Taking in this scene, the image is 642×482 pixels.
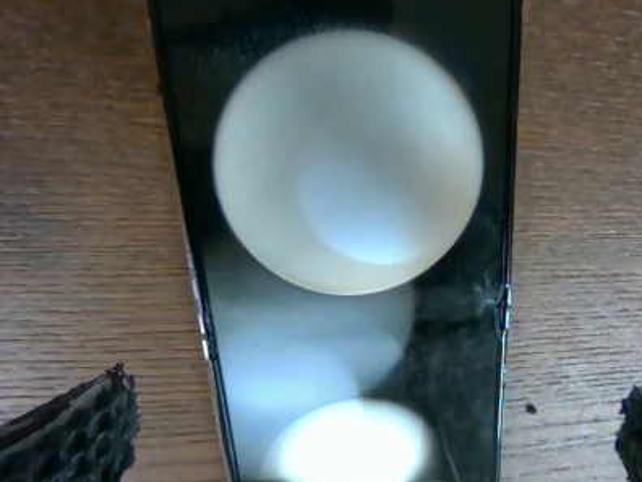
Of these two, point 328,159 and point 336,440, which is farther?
point 336,440

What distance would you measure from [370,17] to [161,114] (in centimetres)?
4.8

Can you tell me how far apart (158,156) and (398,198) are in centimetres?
5.2

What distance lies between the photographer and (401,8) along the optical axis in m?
0.099

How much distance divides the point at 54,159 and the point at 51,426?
0.060 meters

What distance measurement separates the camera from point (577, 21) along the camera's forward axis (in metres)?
0.107

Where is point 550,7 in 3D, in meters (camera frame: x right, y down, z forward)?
(0.049, -0.050, 0.106)

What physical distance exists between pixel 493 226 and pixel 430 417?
0.053 metres

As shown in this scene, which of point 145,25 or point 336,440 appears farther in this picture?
point 336,440

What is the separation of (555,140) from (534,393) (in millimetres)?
70

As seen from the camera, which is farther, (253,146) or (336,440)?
(336,440)

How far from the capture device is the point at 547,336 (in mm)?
134

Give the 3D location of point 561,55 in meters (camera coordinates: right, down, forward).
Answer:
(0.053, -0.041, 0.110)

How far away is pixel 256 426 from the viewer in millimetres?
134

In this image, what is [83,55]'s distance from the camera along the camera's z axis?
0.363 ft

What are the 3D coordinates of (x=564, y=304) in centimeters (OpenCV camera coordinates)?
(6.4, 1.7, 13.1)

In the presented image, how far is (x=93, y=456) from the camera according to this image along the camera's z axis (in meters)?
0.088

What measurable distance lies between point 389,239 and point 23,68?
0.267ft

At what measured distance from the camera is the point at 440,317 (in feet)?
0.405

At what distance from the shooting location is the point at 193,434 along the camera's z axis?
5.58 inches

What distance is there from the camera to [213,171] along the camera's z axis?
11.0cm
